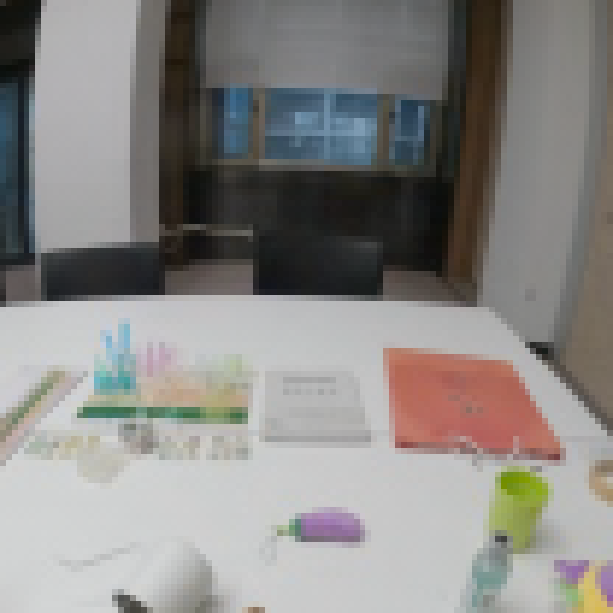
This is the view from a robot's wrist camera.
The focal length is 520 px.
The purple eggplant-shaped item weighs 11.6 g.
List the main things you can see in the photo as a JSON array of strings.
["white table", "two black chairs", "window with a blind", "orange folder or sheet", "grey booklet", "green cup", "purple eggplant-shaped item", "clear bottle", "white cylindrical object", "colourful upright sticks"]
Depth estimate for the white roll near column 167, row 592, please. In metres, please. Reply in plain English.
Somewhere near 0.42 meters.
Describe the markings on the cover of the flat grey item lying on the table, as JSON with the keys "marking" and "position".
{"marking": "blurry lines of dark print", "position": "upper part of the cover"}
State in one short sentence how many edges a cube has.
A cube has 12 edges.
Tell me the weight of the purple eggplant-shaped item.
11.6 g
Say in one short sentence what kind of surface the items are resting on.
The items are resting on a large white table.
